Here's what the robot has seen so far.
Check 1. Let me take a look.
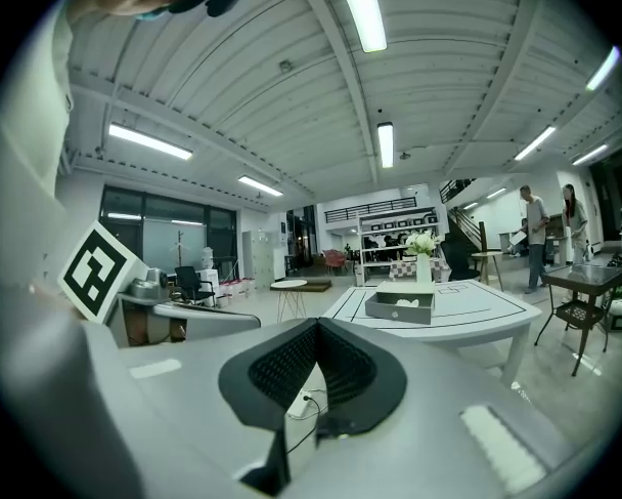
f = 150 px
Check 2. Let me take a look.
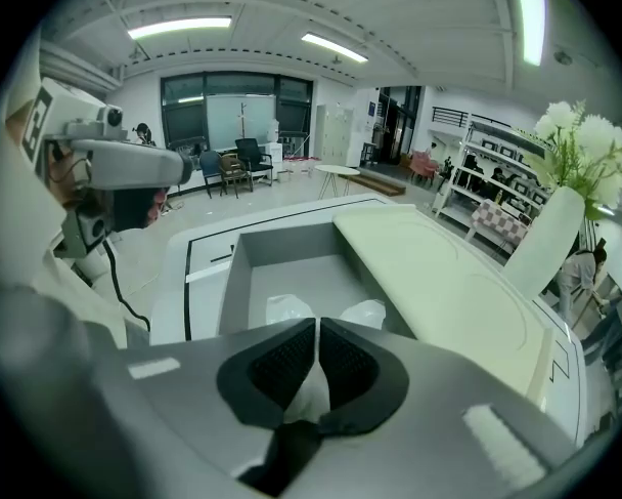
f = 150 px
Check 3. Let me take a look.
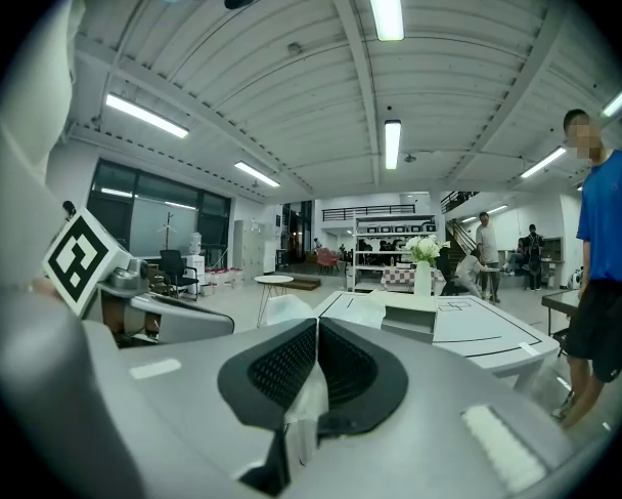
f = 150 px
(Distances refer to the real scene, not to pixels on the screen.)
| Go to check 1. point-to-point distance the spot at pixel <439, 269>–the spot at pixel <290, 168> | 10.7 feet |
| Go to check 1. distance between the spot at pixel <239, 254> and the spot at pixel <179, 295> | 7.4 feet |
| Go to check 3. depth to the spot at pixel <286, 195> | 15.0 feet |
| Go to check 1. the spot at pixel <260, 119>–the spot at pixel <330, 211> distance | 13.2 feet |
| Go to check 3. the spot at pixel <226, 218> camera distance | 13.8 feet |
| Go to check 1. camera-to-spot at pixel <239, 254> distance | 14.3 feet |
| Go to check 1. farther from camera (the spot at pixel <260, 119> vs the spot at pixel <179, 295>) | The spot at pixel <179, 295> |
